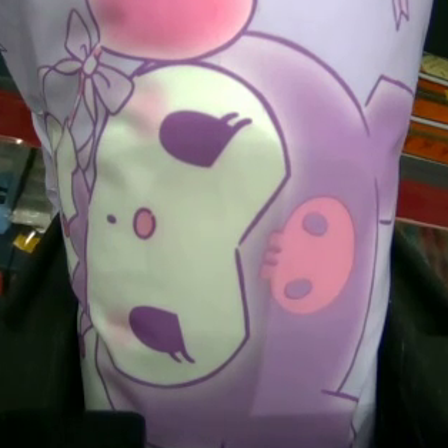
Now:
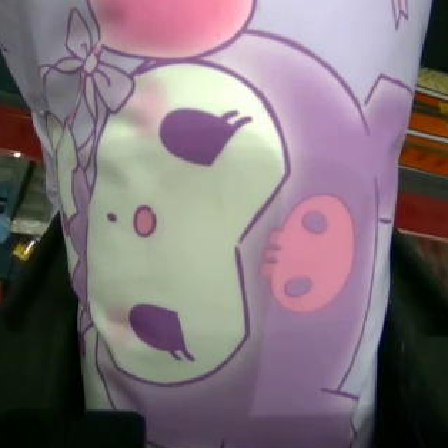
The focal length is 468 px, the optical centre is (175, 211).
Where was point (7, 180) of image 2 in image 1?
[8, 170]
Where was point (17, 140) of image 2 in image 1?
[18, 127]
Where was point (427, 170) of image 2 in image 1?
[432, 158]
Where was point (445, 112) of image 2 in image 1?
out of view
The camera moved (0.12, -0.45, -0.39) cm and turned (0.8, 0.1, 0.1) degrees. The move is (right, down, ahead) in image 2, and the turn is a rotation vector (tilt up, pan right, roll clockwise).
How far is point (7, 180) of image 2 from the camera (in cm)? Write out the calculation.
In image 1: (8, 170)
Lens distortion: small
Without the rotation = (8, 170) rotated by (-0.8, -0.1, -0.1) degrees = (7, 177)
Parallax in y = 177 − 180 = -3 px, too small to triangulate
Estimated depth ≈ 72.4 cm
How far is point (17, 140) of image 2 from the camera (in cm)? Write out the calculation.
In image 1: (18, 127)
Lens distortion: small
Without the rotation = (18, 127) rotated by (-0.8, -0.1, -0.1) degrees = (17, 134)
Parallax in y = 134 − 140 = -6 px, too small to triangulate
Estimated depth ≈ 34.6 cm
